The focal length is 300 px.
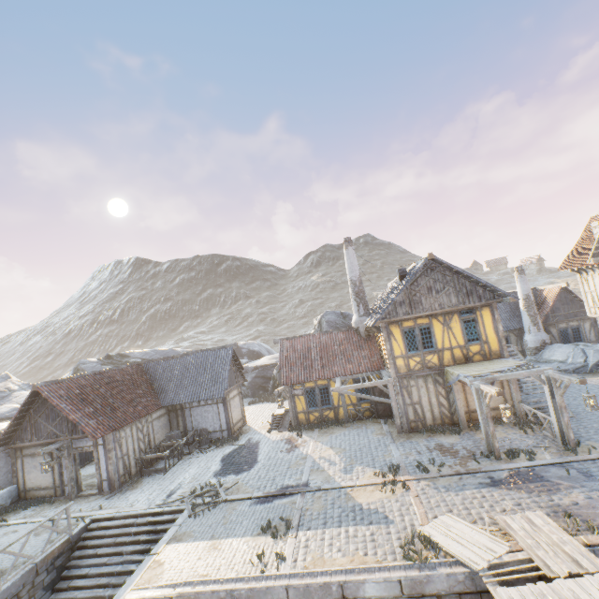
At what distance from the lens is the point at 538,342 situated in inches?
939

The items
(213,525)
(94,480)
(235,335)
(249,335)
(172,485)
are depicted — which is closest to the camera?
(213,525)

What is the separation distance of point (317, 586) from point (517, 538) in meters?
5.18

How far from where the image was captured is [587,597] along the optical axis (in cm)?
591

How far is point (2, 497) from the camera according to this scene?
15.1 m

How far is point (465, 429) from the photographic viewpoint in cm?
1492

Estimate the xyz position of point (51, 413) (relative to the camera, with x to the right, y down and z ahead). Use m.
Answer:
(-12.77, 5.87, 15.45)

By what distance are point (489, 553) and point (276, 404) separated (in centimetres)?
2075

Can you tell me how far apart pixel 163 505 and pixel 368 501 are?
8663mm

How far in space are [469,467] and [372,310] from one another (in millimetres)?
12377

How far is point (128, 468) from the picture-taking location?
16.1 metres

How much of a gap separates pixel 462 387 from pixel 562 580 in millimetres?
9698

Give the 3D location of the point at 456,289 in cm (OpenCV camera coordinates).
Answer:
(811, -51, 1548)

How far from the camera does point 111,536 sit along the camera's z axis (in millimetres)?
12156

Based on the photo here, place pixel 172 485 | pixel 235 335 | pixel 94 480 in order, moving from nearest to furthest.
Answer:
pixel 172 485 < pixel 94 480 < pixel 235 335

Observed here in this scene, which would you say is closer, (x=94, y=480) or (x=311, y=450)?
(x=311, y=450)

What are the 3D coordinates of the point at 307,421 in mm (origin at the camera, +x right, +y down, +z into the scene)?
(515, 7914, 19406)

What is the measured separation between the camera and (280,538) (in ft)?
31.4

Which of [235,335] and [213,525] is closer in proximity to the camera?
[213,525]

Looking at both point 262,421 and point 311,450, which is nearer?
point 311,450

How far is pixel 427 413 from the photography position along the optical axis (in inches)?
615

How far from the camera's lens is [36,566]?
1048cm

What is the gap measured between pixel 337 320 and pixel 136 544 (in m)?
21.4
